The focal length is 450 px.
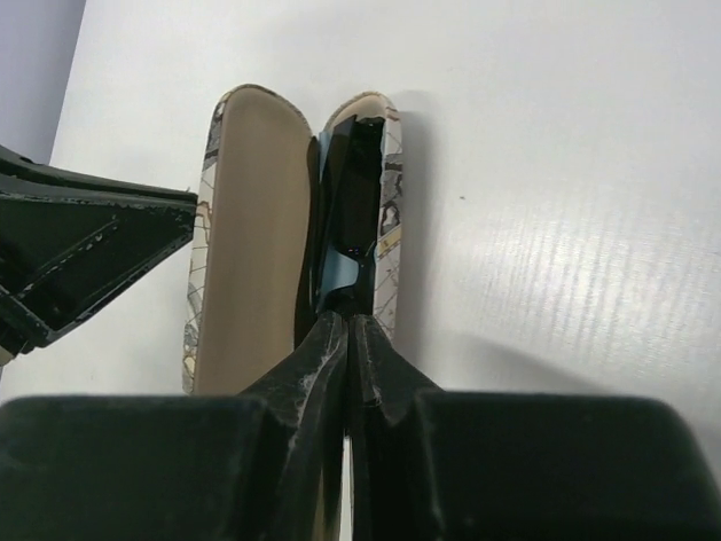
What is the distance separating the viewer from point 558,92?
178 mm

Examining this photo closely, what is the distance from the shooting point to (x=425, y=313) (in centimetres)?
20.3

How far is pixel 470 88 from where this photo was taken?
0.204 meters

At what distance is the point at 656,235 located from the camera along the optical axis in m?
0.151

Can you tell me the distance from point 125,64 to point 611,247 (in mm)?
504

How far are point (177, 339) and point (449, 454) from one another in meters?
0.334

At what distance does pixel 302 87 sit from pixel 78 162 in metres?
0.387

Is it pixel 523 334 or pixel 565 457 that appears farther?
pixel 523 334

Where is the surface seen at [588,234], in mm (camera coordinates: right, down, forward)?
(84, -13, 165)

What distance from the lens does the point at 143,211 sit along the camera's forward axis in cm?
19.7

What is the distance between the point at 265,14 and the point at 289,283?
0.221 metres

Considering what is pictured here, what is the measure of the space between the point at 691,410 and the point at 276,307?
0.153 m

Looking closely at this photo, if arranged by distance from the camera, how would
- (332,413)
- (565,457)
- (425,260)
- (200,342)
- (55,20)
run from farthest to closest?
1. (55,20)
2. (425,260)
3. (200,342)
4. (332,413)
5. (565,457)

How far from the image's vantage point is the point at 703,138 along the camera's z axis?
147 mm

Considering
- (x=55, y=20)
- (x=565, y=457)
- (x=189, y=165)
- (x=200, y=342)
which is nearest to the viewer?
(x=565, y=457)

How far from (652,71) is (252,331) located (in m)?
0.179

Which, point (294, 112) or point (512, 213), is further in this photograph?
point (294, 112)

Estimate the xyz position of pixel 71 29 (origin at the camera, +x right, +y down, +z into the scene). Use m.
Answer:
(-0.407, -0.340, 0.622)

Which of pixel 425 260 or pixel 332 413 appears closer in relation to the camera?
pixel 332 413

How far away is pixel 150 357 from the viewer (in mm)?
351

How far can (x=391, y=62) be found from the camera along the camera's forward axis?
235 millimetres

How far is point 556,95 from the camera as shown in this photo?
0.179 meters

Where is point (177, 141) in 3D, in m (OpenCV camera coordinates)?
(-0.152, -0.107, 0.369)
